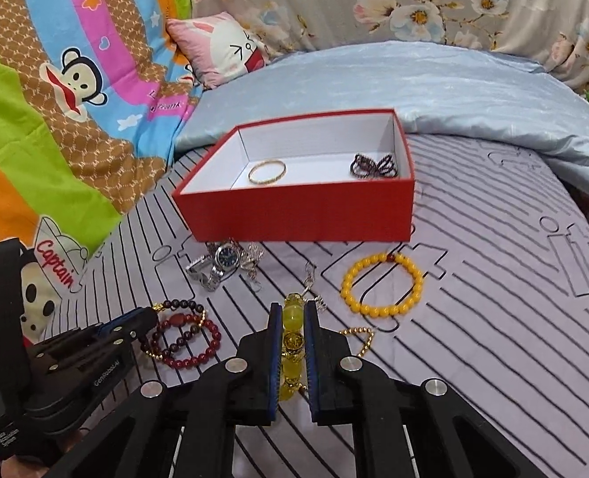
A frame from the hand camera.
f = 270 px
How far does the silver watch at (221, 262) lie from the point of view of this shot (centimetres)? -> 25.3
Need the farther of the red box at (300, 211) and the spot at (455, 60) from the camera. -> spot at (455, 60)
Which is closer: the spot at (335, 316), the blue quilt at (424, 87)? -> spot at (335, 316)
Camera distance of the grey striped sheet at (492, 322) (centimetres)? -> 15.8
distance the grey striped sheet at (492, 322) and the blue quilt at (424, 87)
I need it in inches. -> 19.7
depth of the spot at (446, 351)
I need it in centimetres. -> 15.7
